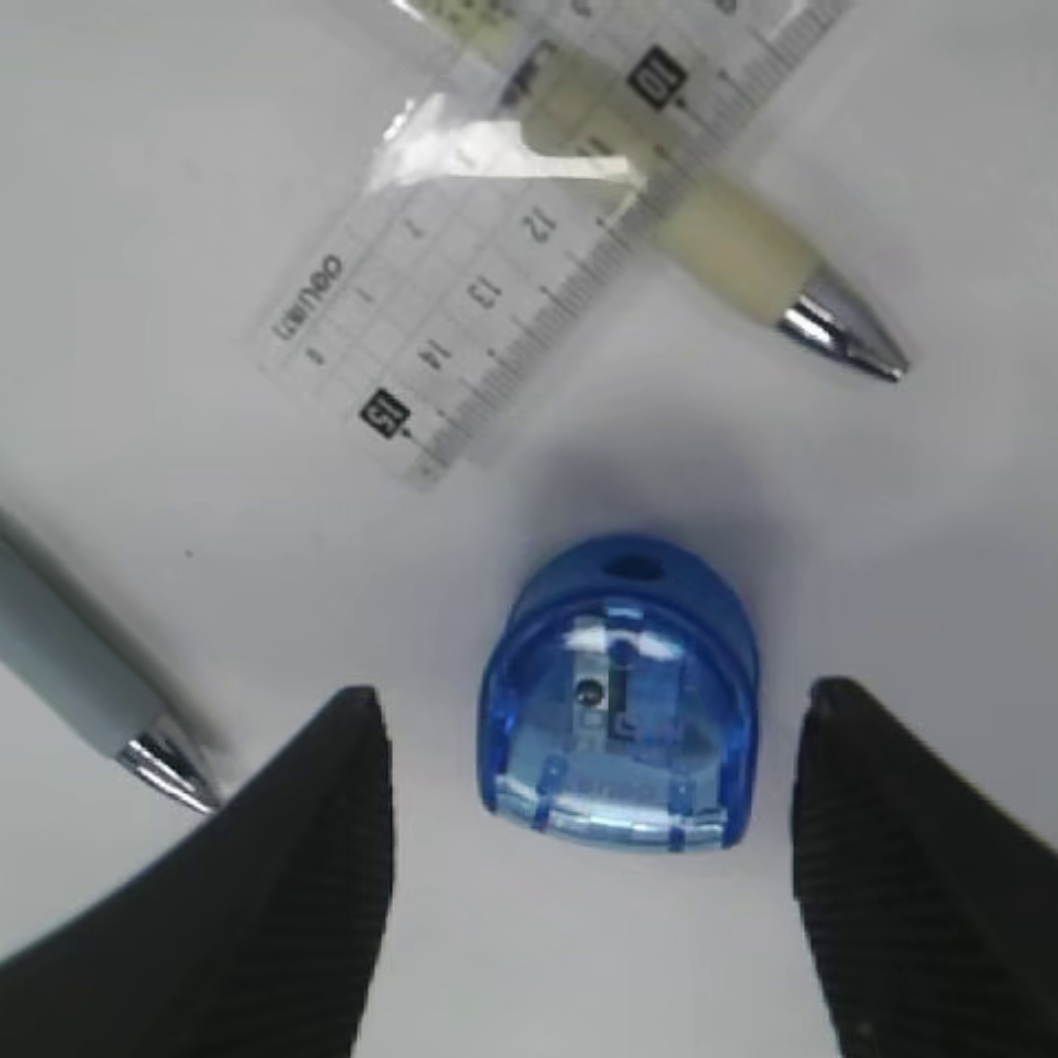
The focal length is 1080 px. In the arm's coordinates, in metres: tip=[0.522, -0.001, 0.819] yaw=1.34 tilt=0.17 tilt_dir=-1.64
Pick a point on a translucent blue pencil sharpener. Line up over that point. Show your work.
Translucent blue pencil sharpener: pixel (618, 710)
Spot straight below the gripper: (600, 646)
Error right in the picture ~ 0.002 m
Error up in the picture ~ -0.010 m
Picture right, in the arm's axes = (cos(yaw), sin(yaw)) = (cos(1.34), sin(1.34)) = (0.229, 0.973)
Picture up, in the arm's axes = (-sin(yaw), cos(yaw)) = (-0.973, 0.229)
Move = error right * picture right + error up * picture up = 0.002 * (0.229, 0.973) + (-0.010) * (-0.973, 0.229) = (0.010, 0.000) m
Goal = tip + move = (0.522, -0.001) + (0.010, 0.000) = (0.532, -0.001) m
Distance to move = sqrt(0.010**2 + 0.000**2) = 0.010 m
Lined up before moving (within 0.02 m)? 0.010 < 0.02, so yes
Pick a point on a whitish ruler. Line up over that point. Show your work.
Whitish ruler: pixel (466, 263)
Spot straight below the gripper: (600, 646)
Error right in the picture ~ -0.018 m
Error up in the picture ~ 0.044 m
Picture right, in the arm's axes = (cos(yaw), sin(yaw)) = (cos(1.34), sin(1.34)) = (0.229, 0.973)
Picture up, in the arm's axes = (-sin(yaw), cos(yaw)) = (-0.973, 0.229)
Move = error right * picture right + error up * picture up = -0.018 * (0.229, 0.973) + 0.044 * (-0.973, 0.229) = (-0.047, -0.007) m
Goal = tip + move = (0.522, -0.001) + (-0.047, -0.007) = (0.475, -0.008) m
Distance to move = sqrt((-0.047)**2 + (-0.007)**2) = 0.048 m
Lined up before moving (within 0.02 m)? 0.048 >= 0.02, so no
